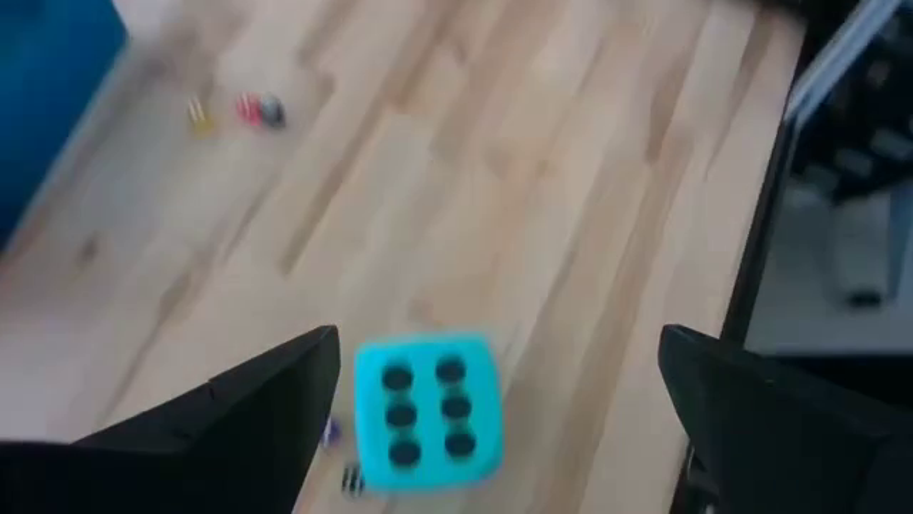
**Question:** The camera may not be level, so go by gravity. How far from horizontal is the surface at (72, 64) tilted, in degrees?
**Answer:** 85 degrees

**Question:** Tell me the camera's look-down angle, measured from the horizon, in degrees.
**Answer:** 74 degrees

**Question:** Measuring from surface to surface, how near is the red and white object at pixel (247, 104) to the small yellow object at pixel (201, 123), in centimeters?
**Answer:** 2 cm

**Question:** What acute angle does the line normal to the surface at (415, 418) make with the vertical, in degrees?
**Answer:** 1 degree

